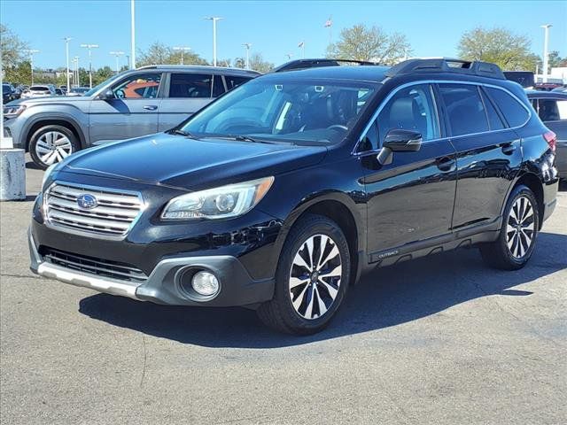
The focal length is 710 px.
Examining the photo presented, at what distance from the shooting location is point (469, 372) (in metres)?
4.11

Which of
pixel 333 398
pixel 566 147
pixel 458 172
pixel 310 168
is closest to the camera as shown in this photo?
pixel 333 398

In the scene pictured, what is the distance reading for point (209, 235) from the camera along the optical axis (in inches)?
160

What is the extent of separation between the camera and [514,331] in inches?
191

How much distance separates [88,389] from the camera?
380 cm

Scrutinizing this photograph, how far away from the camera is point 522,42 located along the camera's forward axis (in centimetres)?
5428

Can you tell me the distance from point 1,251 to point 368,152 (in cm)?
395

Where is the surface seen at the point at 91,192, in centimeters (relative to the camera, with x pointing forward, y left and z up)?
(432, 117, 12)

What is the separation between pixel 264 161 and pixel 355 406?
1.62 meters

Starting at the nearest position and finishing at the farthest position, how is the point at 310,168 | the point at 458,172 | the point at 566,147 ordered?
the point at 310,168
the point at 458,172
the point at 566,147

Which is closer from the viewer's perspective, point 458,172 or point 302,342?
point 302,342

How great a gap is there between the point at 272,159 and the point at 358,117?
0.90 m

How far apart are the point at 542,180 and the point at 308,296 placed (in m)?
3.23

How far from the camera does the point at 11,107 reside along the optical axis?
516 inches

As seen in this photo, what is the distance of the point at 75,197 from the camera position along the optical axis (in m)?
4.40

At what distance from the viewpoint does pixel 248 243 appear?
411 cm

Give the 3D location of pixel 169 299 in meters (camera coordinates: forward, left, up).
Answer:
(4.12, 0.66, -0.51)

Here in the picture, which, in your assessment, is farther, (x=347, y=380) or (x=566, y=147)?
(x=566, y=147)

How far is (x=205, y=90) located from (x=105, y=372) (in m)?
9.19

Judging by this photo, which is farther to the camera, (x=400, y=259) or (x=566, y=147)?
(x=566, y=147)

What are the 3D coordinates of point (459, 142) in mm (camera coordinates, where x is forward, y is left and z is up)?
(5676, -1409, 557)

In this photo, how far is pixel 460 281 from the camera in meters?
6.18

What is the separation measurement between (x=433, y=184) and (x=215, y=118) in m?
1.83
